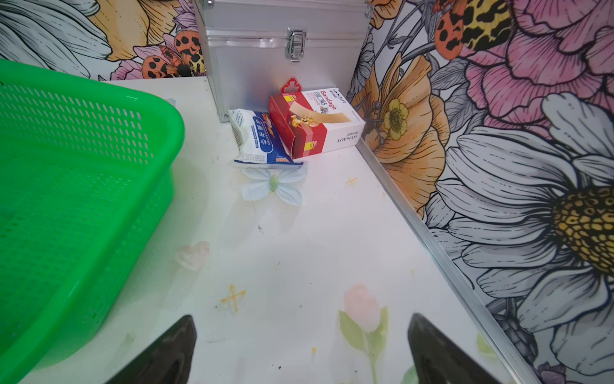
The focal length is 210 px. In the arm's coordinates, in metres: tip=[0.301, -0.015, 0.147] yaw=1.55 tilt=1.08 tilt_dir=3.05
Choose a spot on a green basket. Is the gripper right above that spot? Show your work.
Green basket: at (92, 138)
Where the gripper would land: (282, 344)
Offset right in the picture ≈ -0.247 m
Offset up in the picture ≈ 0.193 m
Picture right, in the arm's axes = (cos(yaw), sin(yaw)) = (cos(1.55), sin(1.55)) = (0.021, 1.000)
Picture up, in the arm's axes = (-sin(yaw), cos(yaw)) = (-1.000, 0.021)
Move = offset right · picture right + offset up · picture up = -0.247 · (0.021, 1.000) + 0.193 · (-1.000, 0.021) = (-0.198, -0.243) m
Goal = tip + move = (0.301, -0.015) + (-0.198, -0.243) = (0.103, -0.258) m
Distance to move = √((-0.198)² + (-0.243)²) = 0.313 m
Lined up (within 0.02 m)? 0.313 ≥ 0.02, so no
